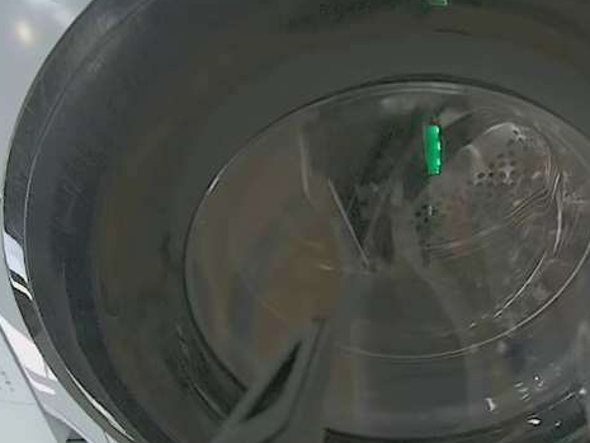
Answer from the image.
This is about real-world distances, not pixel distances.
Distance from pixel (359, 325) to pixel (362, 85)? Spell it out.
twenty-two centimetres

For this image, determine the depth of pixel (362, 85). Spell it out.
thirty-four centimetres

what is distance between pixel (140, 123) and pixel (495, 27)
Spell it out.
eighteen centimetres

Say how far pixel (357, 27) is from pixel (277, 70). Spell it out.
five centimetres

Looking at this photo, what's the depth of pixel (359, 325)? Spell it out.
forty-nine centimetres

